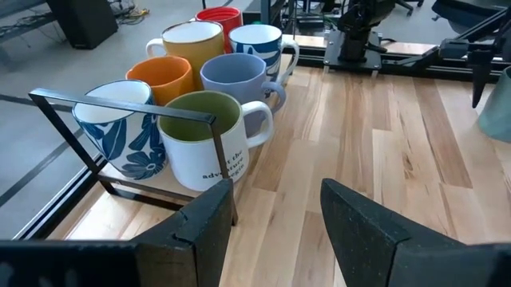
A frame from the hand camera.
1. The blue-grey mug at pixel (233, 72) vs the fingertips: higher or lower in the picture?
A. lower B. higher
B
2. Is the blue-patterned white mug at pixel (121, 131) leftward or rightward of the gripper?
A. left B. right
A
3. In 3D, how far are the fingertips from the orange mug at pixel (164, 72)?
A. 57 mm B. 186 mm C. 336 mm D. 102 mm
C
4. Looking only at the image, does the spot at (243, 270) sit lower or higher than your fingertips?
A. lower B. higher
A
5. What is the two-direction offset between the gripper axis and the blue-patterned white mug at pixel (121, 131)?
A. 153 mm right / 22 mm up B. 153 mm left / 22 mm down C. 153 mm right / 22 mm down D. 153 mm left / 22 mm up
B
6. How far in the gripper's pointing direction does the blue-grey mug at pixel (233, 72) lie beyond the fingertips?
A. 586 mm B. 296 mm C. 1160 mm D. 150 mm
B
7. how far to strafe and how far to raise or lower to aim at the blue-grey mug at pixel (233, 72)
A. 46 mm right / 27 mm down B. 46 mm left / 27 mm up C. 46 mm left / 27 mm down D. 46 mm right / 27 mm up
B
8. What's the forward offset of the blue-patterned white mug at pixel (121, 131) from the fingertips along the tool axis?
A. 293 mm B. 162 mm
B
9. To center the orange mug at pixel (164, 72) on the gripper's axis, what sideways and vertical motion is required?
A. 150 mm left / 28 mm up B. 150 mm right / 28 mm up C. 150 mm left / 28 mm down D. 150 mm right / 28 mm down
A
